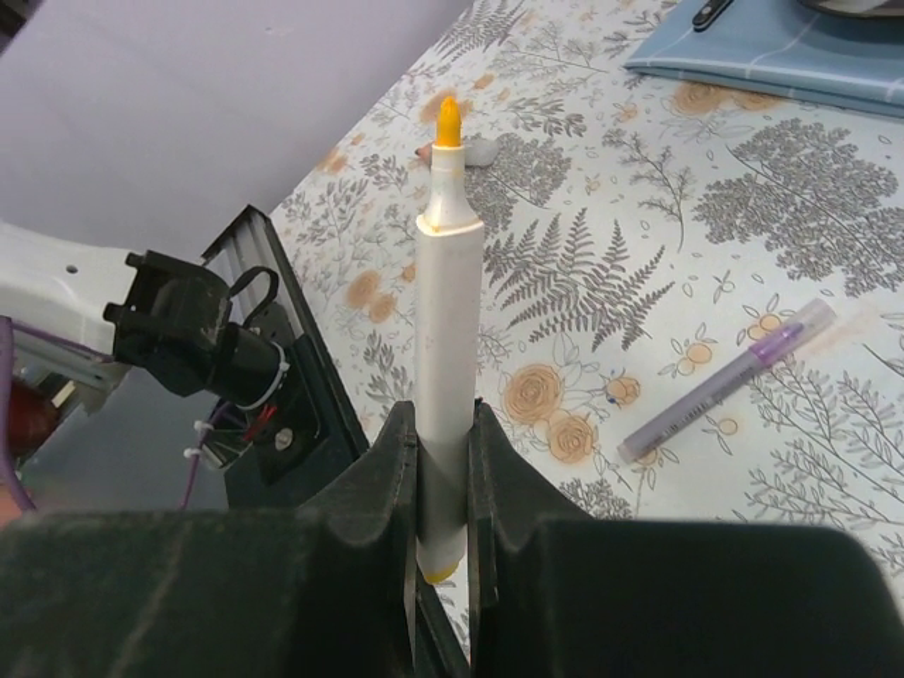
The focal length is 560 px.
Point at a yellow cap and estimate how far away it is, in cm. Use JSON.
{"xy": [449, 119], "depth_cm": 8.8}
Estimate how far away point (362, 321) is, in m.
0.47
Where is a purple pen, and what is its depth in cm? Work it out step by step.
Position in the image: (814, 317)
Edge pixels: (624, 458), (828, 307)
Apparent size = sqrt((828 - 624)**2 + (458 - 307)**2) = 254 px
Physical size ~ 12.0 cm
Depth = focal length * physical size / apparent size = 560 * 12.0 / 254 = 26.5 cm
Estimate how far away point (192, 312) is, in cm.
40.5
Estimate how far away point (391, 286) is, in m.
0.47
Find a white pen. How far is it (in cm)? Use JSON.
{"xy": [449, 229], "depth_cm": 9.5}
